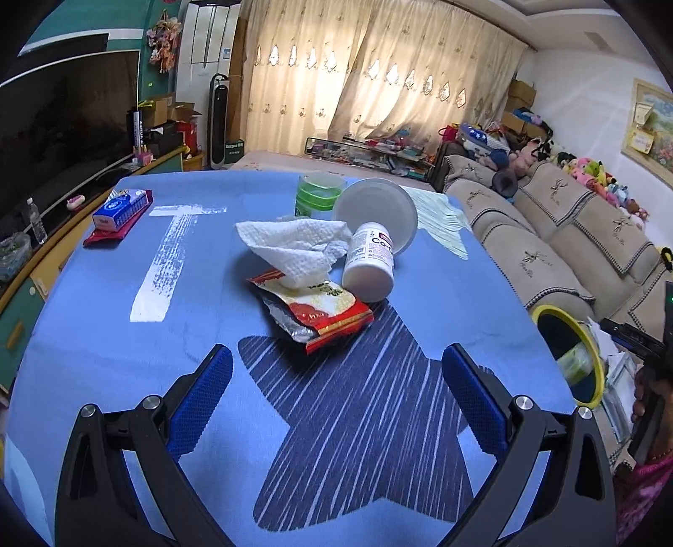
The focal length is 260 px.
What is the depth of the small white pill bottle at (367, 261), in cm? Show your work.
Physical size ≈ 4.2 cm
Edges: (346, 257), (392, 267)
Size in pixels = √((392 − 346)² + (267 − 257)²) = 47 px
Distance = focal length × physical size / size in pixels = 260 × 4.2 / 47 = 23.2 cm
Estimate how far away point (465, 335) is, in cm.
23.8
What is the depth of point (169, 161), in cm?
152.1
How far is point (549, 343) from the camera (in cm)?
39.9
